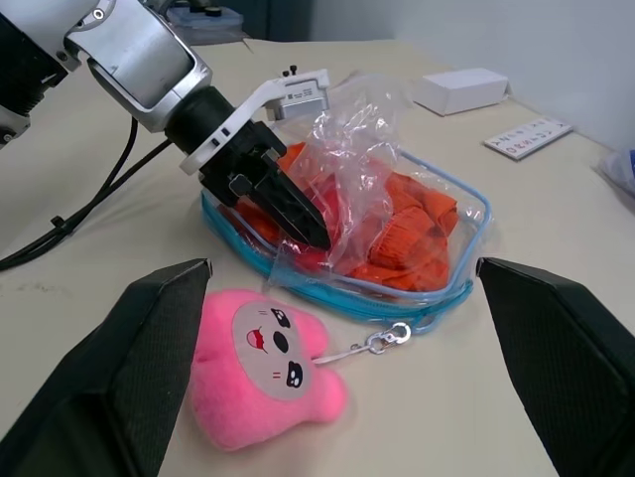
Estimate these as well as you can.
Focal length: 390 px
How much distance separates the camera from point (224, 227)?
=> roughly 0.332 meters
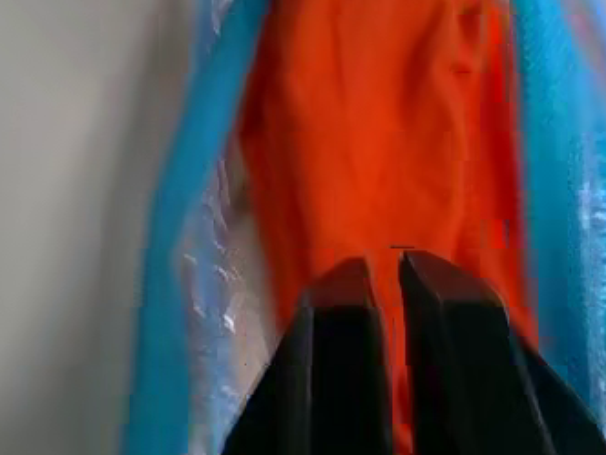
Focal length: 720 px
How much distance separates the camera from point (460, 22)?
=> roughly 0.195 meters
